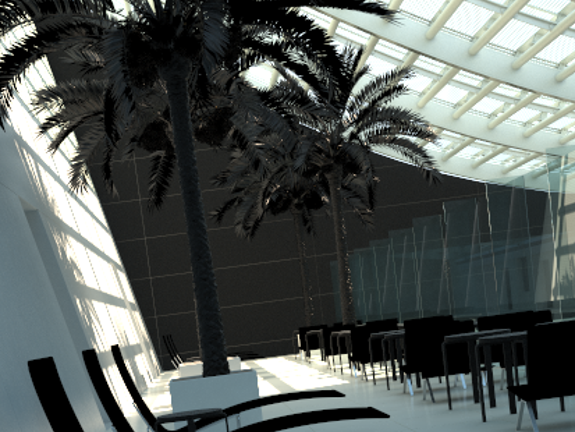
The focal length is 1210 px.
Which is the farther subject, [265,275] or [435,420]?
[265,275]

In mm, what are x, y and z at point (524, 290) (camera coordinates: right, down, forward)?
(3179, 1016, 16701)

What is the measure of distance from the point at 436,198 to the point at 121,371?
2932 cm

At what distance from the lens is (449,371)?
45.2 ft

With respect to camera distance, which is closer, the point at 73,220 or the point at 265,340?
the point at 73,220

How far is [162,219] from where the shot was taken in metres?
38.8

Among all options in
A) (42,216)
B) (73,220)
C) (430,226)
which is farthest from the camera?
(73,220)

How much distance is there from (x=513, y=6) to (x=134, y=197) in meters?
18.1

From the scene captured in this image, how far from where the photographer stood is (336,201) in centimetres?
2768

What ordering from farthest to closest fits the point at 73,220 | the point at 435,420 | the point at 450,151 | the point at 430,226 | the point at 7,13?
the point at 450,151 > the point at 73,220 > the point at 430,226 > the point at 7,13 > the point at 435,420

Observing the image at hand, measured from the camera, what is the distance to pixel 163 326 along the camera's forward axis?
126 ft

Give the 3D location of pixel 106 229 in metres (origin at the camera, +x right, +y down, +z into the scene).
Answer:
(-5.36, 0.39, 36.39)

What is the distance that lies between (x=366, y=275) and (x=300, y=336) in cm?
286

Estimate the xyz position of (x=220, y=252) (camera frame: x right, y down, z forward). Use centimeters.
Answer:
(-211, 116, 3886)

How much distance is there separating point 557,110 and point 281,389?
12.8m

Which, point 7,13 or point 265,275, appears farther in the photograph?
point 265,275

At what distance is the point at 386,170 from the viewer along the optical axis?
129 feet

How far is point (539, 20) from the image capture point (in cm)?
2406

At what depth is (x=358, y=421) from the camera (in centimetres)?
1286

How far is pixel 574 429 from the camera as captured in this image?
9.80m

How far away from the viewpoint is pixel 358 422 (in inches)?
500

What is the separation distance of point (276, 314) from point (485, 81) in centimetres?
1174

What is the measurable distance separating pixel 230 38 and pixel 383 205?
25.5 m
